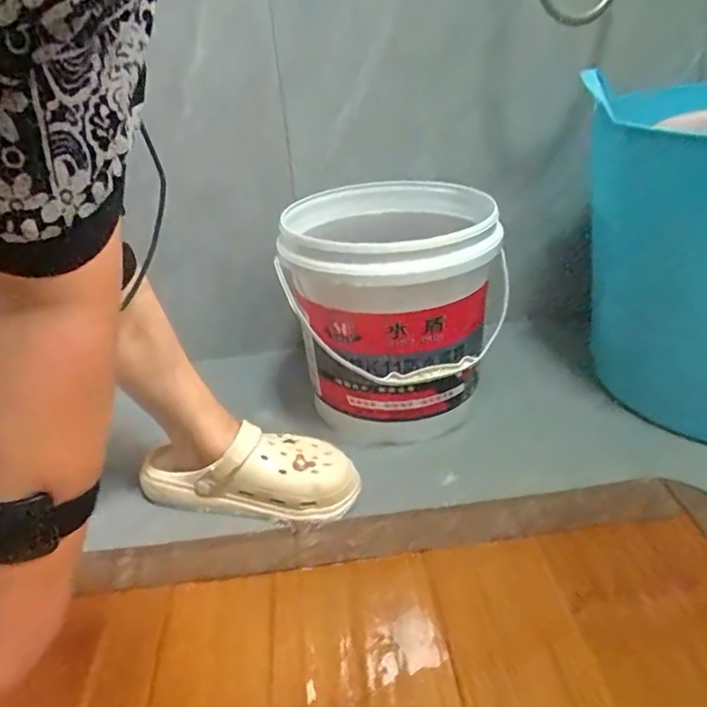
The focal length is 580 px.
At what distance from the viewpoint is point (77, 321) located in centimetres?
27.0

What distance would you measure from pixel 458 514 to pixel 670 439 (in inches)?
12.36

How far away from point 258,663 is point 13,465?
0.300m

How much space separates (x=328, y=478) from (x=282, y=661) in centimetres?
18.5

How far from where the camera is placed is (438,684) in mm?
460

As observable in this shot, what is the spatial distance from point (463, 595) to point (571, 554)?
0.113m

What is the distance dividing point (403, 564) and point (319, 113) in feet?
1.887

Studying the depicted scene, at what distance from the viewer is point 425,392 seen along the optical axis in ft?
2.311

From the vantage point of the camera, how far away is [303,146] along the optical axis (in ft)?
2.602

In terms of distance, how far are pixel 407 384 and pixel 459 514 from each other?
154 millimetres

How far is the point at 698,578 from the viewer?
498 millimetres

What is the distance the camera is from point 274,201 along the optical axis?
0.823 m

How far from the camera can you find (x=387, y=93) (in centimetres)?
76.4

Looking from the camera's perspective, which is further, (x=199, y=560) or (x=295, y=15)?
(x=295, y=15)

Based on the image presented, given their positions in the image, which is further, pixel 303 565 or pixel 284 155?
pixel 284 155

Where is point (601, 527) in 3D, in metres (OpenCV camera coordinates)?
(0.240, 0.169, 0.564)

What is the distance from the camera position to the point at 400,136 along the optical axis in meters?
0.795

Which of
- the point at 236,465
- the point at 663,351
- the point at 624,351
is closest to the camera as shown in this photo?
the point at 236,465

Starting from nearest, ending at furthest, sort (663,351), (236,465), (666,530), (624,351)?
(666,530) < (236,465) < (663,351) < (624,351)

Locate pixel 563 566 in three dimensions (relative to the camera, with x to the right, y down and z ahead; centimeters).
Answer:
(19.2, 19.5, 53.2)

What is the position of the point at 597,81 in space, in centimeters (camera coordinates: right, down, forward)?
(27.2, -30.3, 64.7)

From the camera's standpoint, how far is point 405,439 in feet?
2.415
